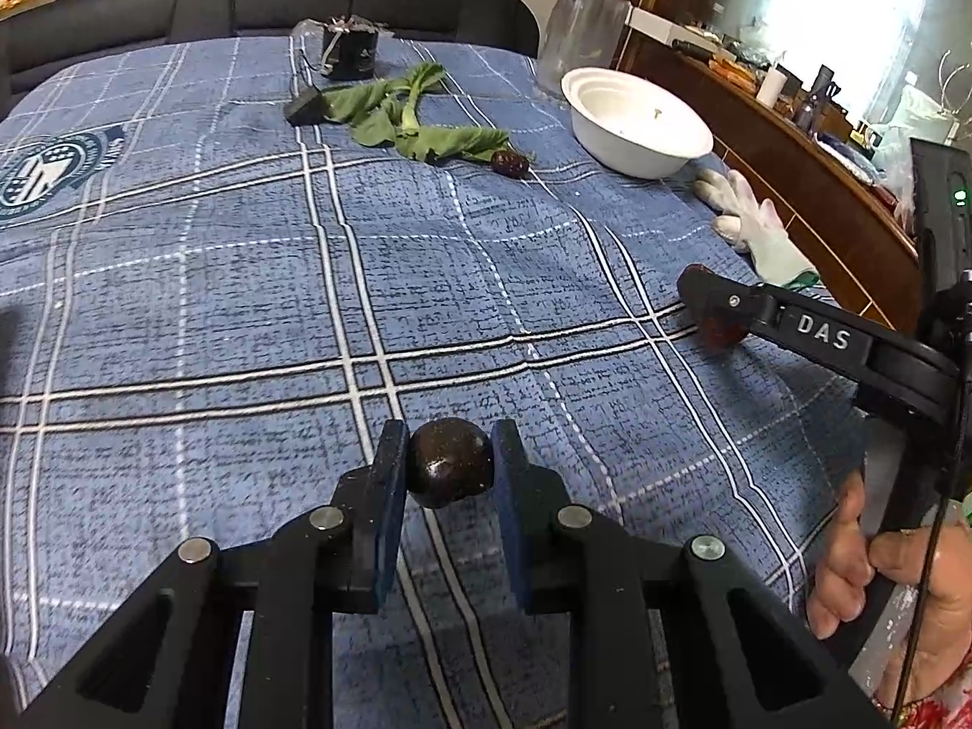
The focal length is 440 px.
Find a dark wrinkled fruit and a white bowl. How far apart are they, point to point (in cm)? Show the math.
Dark wrinkled fruit: pixel (450, 451), depth ~ 11.0 cm
White bowl: pixel (629, 122), depth ~ 38.7 cm
Difference in the image plane ~ 29.4 cm
Depth difference = 38.7 - 11.0 = 27.7 cm
Total distance = sqrt(difference in the image plane**2 + depth difference**2) = sqrt(29.4**2 + 27.7**2) = 40.4 cm
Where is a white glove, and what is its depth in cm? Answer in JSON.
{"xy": [747, 225], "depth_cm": 29.9}
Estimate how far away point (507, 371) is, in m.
0.19
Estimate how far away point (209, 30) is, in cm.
85.4
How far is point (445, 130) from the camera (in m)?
0.30
